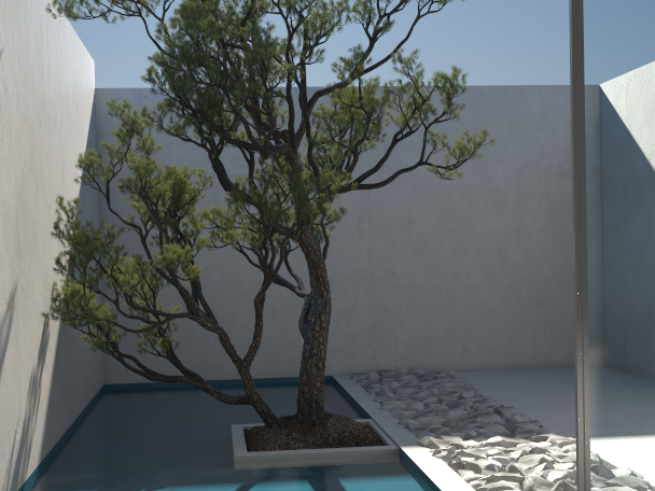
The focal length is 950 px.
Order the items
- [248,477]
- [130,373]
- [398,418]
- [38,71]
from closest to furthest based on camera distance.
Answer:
[248,477]
[38,71]
[398,418]
[130,373]

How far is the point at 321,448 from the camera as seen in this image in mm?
5847

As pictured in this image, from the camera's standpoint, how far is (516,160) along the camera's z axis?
932cm

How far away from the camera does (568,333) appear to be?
9371mm

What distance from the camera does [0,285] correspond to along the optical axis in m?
4.65

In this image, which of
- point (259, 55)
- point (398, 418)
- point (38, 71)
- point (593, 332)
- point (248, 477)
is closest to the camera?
point (593, 332)

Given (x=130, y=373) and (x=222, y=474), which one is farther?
(x=130, y=373)

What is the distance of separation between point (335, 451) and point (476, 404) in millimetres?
1683

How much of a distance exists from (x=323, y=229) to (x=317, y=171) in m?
0.72

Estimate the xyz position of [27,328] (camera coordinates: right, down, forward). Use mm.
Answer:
(-1677, 467, 5287)

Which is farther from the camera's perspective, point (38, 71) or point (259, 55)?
point (38, 71)

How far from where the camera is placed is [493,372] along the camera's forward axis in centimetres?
909

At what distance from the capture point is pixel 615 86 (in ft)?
10.8

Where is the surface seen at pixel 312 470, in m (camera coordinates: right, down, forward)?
(-0.08, 1.29, 5.43)

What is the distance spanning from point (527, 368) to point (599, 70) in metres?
6.32

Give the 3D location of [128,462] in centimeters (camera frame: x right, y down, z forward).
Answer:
(-121, 132, 572)

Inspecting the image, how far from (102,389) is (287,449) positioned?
342cm

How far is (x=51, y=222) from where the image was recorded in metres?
6.19

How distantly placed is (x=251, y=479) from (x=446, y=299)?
14.3ft

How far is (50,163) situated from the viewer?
6.23m

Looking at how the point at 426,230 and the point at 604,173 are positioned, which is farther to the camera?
the point at 426,230

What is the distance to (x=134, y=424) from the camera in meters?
6.98

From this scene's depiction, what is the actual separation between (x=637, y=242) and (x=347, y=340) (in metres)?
5.94
